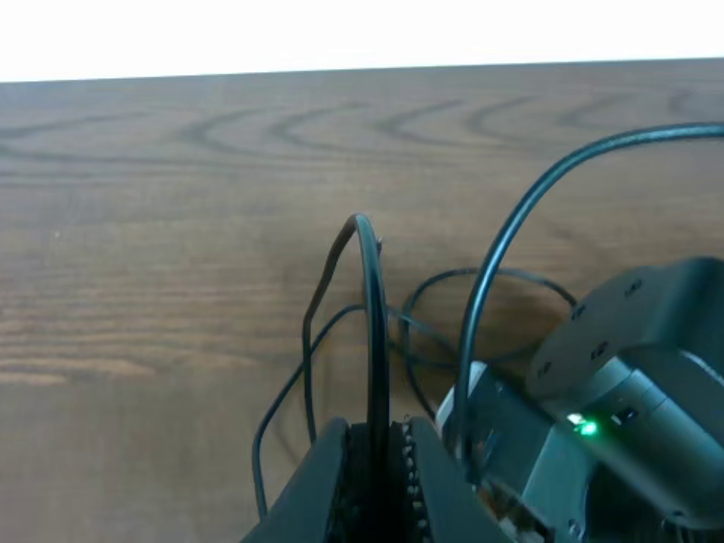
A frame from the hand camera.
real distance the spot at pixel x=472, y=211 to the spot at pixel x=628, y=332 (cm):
31.9
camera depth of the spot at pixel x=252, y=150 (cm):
48.3
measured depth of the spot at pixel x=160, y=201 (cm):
44.5
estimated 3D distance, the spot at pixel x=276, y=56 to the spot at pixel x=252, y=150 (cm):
13.0
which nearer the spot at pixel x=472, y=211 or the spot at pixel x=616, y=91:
spot at pixel x=472, y=211
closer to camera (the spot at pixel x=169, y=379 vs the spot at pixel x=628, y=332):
spot at pixel x=628, y=332
